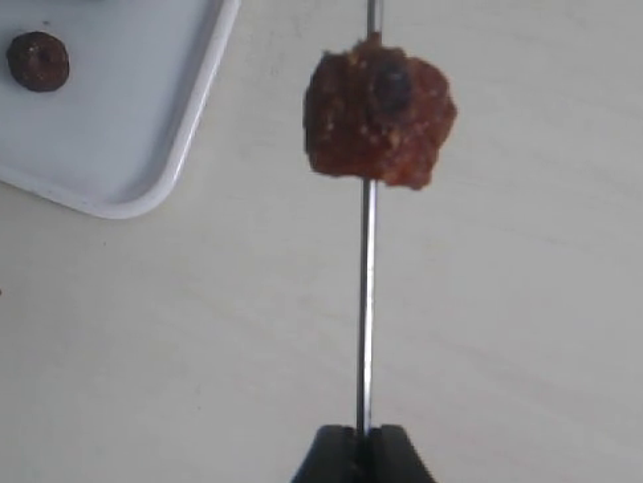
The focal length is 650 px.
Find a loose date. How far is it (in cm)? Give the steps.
Position in the image: (37, 63)
Edges: (37, 32), (37, 92)
Apparent size = 92 − 32 = 60 px
Actual size ≈ 2.6 cm
Depth = focal length × actual size / apparent size = 650 × 2.6 / 60 = 28.2 cm
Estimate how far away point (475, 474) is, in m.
0.27
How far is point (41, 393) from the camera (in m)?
0.31
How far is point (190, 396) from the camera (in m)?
0.30
